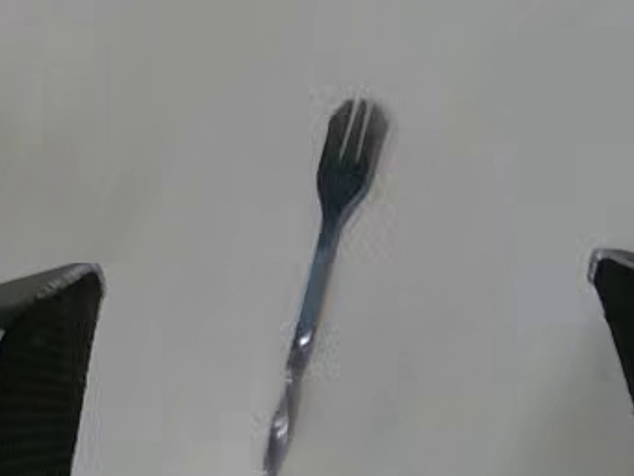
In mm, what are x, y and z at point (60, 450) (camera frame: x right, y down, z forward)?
(-30, 25, 83)

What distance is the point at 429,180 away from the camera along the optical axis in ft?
0.626

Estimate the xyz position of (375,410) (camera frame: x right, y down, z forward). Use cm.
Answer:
(1.4, 4.1, 17.5)

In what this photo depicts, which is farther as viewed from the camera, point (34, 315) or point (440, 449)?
point (440, 449)

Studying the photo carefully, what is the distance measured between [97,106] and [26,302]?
15.7 centimetres

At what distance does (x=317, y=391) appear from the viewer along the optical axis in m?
0.179

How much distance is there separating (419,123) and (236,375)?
0.082m

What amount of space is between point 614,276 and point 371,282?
9.2 centimetres

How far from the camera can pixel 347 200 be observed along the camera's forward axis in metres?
0.192

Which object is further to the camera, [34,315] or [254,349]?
[254,349]

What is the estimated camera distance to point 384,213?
0.190 metres

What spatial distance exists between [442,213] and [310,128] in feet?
0.145

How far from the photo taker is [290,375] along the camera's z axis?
18.1 cm

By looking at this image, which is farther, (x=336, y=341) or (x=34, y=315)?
(x=336, y=341)

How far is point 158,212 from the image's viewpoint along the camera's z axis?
7.99 inches

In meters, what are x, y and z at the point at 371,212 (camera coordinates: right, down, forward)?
(0.014, -0.007, 0.191)

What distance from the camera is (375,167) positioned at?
195 mm

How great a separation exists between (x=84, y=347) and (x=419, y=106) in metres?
0.130

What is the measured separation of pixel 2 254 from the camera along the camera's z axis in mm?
211

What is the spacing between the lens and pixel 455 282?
0.593 ft

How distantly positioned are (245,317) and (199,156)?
0.050 meters
